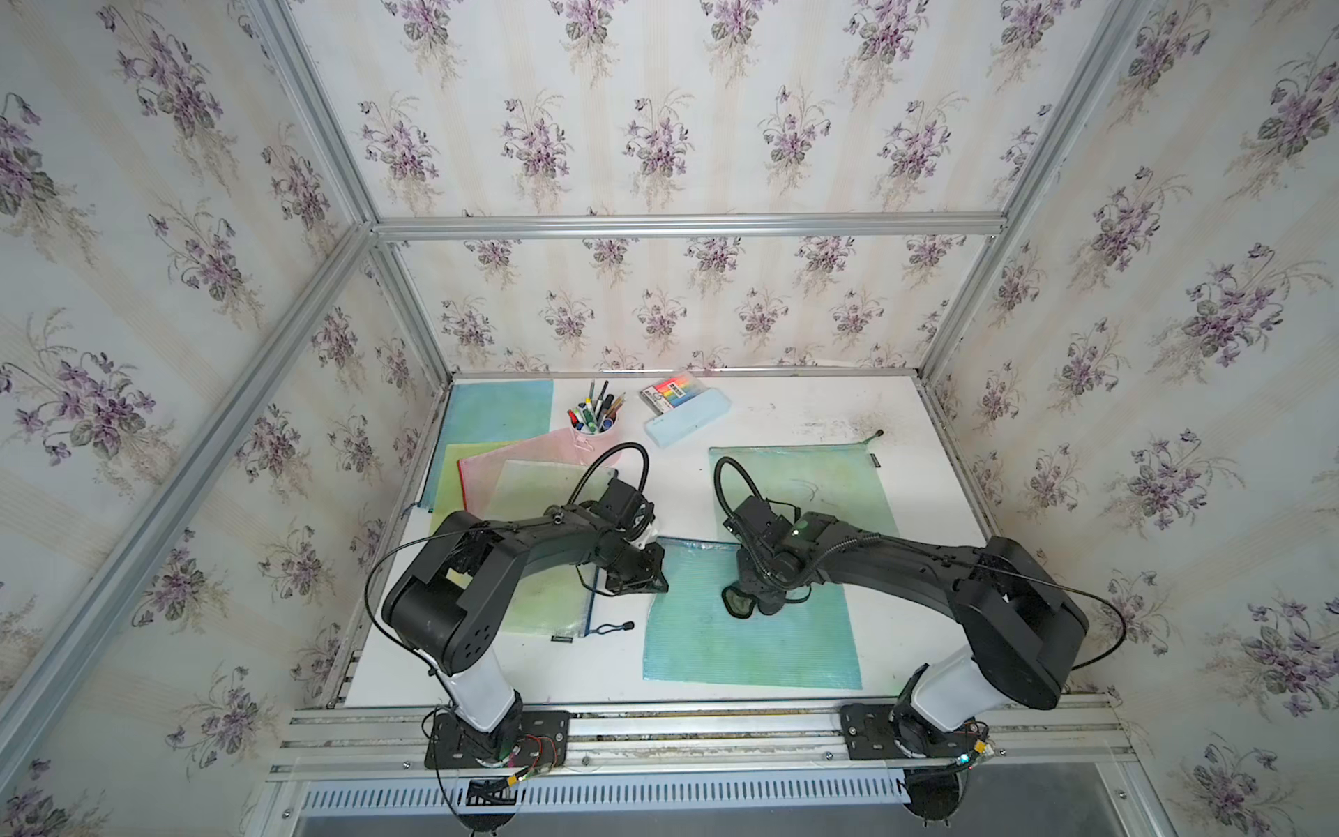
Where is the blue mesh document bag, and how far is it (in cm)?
(475, 413), 116.0 cm
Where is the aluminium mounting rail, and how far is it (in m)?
(1052, 737), 0.762 m
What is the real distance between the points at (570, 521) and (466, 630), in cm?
21.9
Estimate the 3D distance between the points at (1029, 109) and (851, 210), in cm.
30.5
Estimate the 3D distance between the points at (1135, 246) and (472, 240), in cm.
111.7
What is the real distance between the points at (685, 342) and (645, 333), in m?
0.100
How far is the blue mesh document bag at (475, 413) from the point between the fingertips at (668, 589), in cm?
60.5
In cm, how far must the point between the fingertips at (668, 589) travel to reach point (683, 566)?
5.0
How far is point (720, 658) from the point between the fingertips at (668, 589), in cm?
13.9
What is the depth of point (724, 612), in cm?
87.0
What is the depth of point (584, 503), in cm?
78.2
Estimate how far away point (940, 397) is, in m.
1.247
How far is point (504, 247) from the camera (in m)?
1.029
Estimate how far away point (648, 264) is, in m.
1.077
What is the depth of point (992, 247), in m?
1.001
